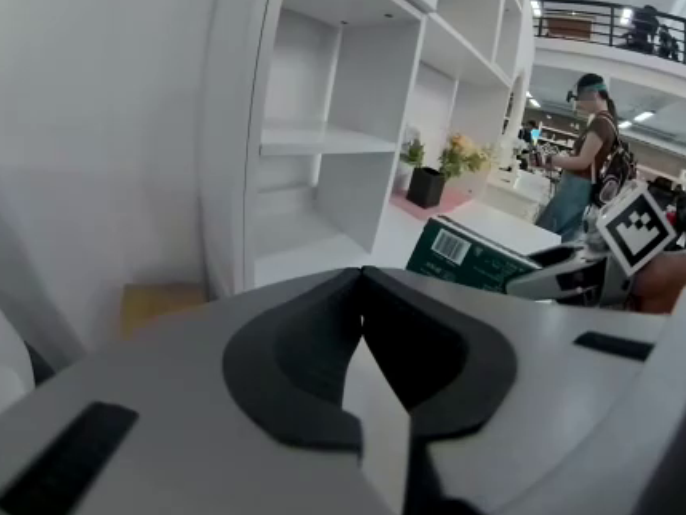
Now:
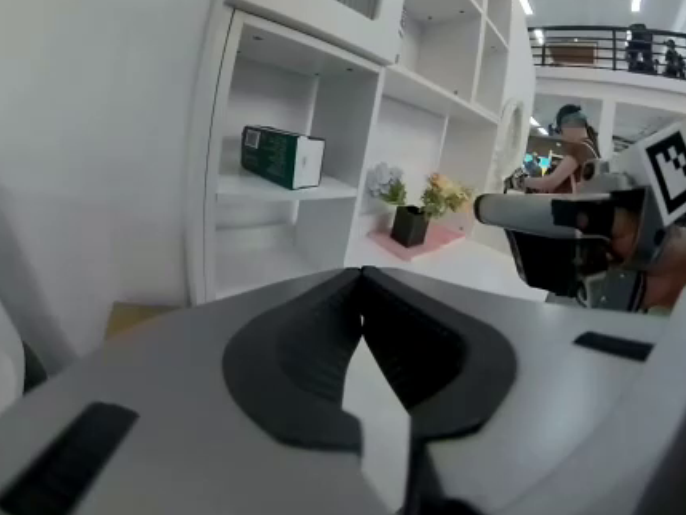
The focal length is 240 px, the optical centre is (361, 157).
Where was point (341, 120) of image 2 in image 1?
[375, 71]
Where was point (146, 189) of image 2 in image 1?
[156, 152]
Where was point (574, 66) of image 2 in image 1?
[571, 39]
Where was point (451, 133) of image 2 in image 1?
[462, 96]
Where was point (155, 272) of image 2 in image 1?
[169, 246]
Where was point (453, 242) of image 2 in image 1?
[464, 204]
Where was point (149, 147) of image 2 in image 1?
[159, 103]
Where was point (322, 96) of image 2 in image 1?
[347, 48]
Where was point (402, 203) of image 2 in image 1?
[419, 165]
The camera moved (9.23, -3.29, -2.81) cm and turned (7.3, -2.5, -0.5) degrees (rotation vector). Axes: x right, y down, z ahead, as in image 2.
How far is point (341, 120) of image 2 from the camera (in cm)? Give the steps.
In image 1: (375, 71)
Lens distortion: small
Corrected for the turn = (375, 71) rotated by (-7.3, 2.5, 0.5) degrees = (385, 104)
Shift in x = 385 - 341 = 44 px
Pixels from centre = 385 - 361 = 24 px
Depth = (focal length * move right - pixels from centre * move ahead) / shift = (240 * 9.23 - 24 * (-2.81)) / 44 = (2215.2 - (-67.44)) / 44 = 2282.64 / 44 = 51.9 cm
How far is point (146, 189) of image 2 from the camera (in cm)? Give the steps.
In image 1: (156, 152)
Lens distortion: too large to triangulate
Depth ~ 40.0 cm
